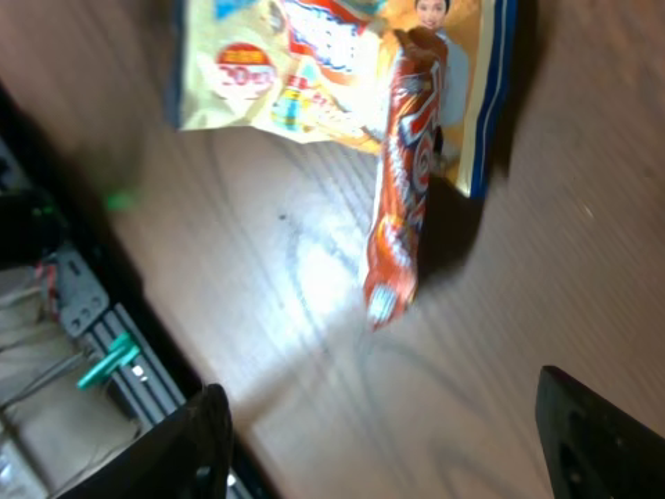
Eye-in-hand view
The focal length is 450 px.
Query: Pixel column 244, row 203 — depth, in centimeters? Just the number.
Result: 34.6
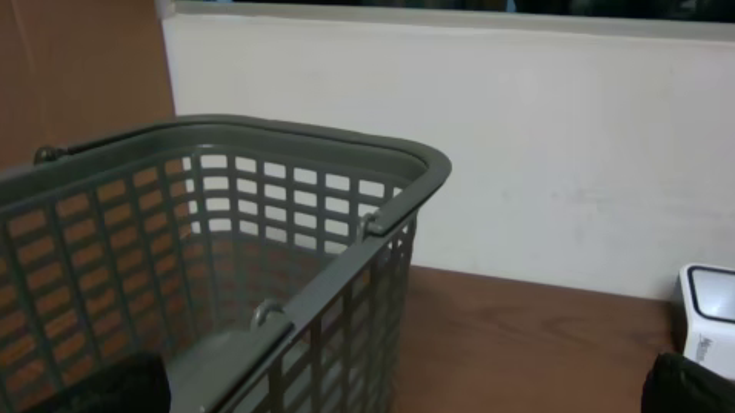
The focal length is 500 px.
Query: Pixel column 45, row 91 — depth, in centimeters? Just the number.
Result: 58.0
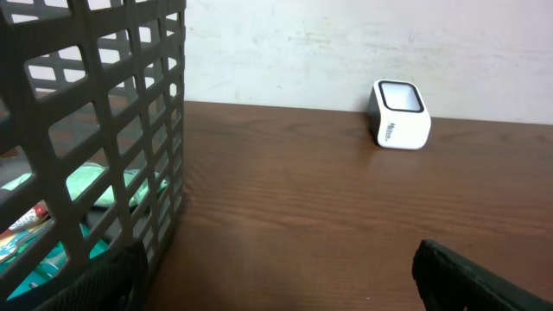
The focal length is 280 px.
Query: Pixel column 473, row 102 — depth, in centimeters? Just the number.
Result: 62.0
